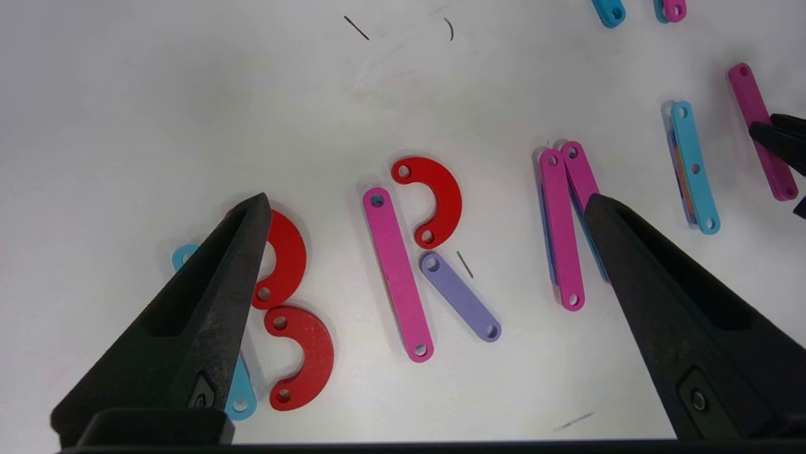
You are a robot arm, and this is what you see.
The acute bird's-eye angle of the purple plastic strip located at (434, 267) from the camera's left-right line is 48°.
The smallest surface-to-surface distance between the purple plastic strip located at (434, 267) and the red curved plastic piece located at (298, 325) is 8.1 cm.
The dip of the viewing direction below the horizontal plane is 76°.
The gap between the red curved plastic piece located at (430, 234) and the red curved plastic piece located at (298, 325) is 8.9 cm.
